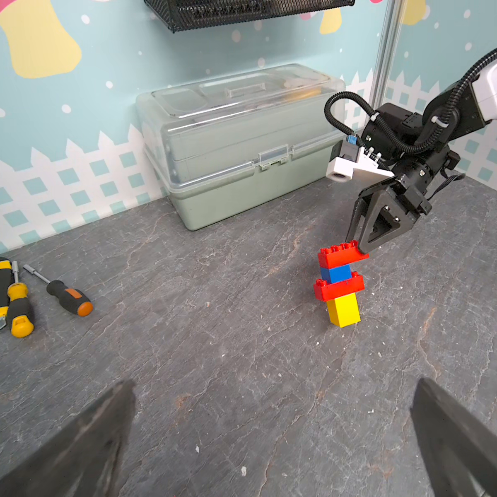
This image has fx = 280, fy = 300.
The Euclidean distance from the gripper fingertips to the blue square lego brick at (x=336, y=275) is 30 cm.
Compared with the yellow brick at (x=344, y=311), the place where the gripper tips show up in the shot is lower.
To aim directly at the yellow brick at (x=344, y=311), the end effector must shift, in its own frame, down.
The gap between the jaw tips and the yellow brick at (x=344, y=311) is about 31 cm.
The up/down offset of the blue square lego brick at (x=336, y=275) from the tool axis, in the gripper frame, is 12 cm down.
